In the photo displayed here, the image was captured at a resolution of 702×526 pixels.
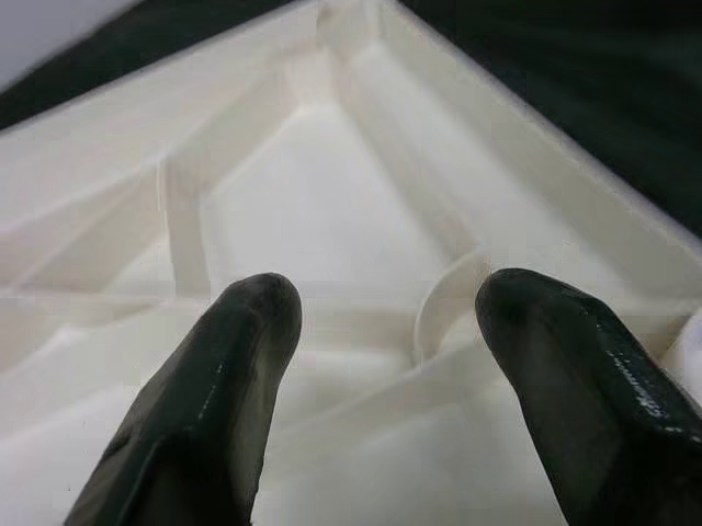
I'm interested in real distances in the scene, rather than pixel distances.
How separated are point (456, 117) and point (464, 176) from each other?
1.61 inches

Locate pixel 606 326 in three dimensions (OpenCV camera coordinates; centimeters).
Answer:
(3.8, 1.0, 6.7)

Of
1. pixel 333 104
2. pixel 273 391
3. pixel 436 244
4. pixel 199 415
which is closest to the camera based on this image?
pixel 199 415

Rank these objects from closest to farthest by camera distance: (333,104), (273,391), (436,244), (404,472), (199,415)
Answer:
(199,415) < (273,391) < (404,472) < (436,244) < (333,104)

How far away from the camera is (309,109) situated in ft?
0.815

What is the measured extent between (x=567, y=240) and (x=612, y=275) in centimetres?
1.9

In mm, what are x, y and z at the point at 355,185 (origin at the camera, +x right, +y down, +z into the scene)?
(1, -35, 201)

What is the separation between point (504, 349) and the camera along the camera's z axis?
0.090m

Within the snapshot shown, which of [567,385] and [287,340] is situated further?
[287,340]

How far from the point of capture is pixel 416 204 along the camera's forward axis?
0.596ft

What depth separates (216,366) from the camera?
0.204 ft

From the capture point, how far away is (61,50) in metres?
0.426

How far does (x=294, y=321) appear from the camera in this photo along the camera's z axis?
97mm

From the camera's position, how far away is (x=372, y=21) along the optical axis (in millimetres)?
268

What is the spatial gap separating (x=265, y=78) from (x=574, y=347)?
22.4 cm

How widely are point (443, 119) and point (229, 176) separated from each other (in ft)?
0.366

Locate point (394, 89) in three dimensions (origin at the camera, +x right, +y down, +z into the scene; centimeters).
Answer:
(2.1, -9.2, 23.6)

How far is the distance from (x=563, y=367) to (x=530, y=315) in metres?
0.012

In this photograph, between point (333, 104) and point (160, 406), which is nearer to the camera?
point (160, 406)

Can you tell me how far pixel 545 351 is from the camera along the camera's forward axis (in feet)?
0.240

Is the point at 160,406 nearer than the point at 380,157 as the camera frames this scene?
Yes

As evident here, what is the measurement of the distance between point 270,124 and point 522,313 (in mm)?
199

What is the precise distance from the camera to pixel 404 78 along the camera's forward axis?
0.240 metres
